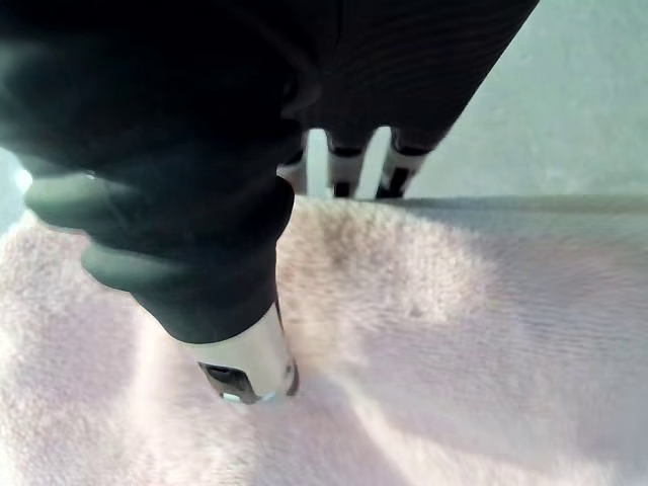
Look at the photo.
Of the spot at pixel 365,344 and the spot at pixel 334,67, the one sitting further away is the spot at pixel 365,344.
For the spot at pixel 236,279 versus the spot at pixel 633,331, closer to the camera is the spot at pixel 236,279.
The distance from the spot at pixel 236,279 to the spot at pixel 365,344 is 3.0in.
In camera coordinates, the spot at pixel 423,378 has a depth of 5.0in.
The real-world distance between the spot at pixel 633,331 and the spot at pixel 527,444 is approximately 2.3in.
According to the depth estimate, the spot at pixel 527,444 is 4.8in from the camera.
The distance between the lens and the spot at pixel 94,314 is 4.4in.
